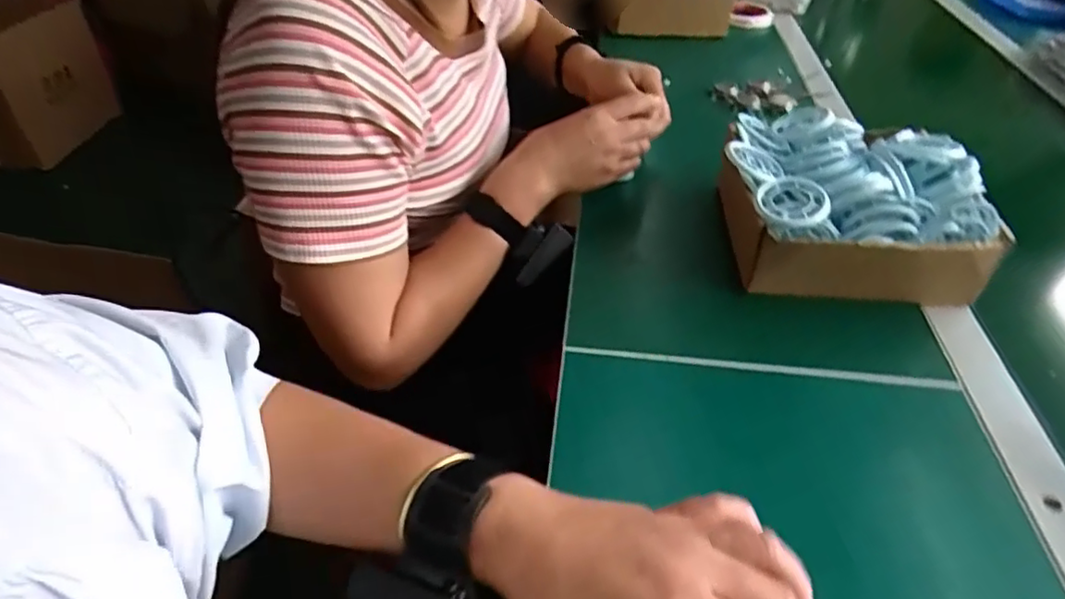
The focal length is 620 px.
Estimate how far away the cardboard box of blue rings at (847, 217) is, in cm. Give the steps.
Edge pixels: (722, 214), (1013, 234)
Actual size ≈ 26.8 cm
Size in the image = √((1013 - 722)² + (234 - 214)²) = 292 px
Distance from the camera = focal length · actual size / size in the image = 620 · 26.8 / 292 = 56.9 cm
